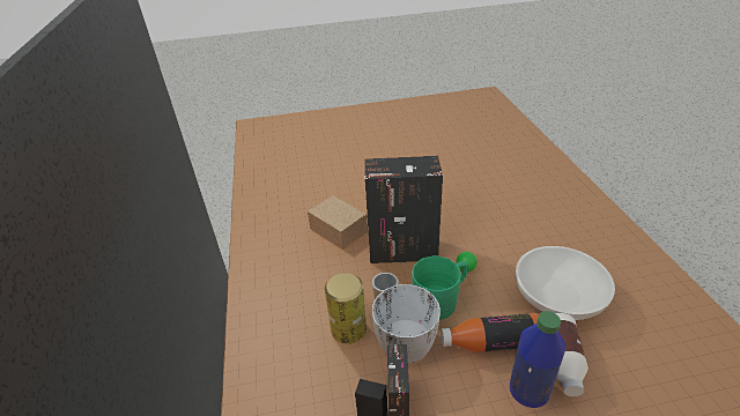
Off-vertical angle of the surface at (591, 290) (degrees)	58
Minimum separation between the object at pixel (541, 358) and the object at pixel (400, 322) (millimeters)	129
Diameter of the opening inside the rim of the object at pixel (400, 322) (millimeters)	112
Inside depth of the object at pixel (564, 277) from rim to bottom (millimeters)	48
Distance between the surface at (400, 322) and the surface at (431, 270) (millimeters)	121
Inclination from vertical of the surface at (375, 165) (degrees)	90
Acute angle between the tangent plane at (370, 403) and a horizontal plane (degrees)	89
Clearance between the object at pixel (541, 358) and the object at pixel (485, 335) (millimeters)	32
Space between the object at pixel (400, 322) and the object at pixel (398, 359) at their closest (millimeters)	21
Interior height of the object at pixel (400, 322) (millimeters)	83
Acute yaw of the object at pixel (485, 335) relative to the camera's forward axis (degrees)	88
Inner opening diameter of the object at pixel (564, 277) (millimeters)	166
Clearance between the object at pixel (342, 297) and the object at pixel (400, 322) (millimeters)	19
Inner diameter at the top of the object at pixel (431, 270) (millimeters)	85
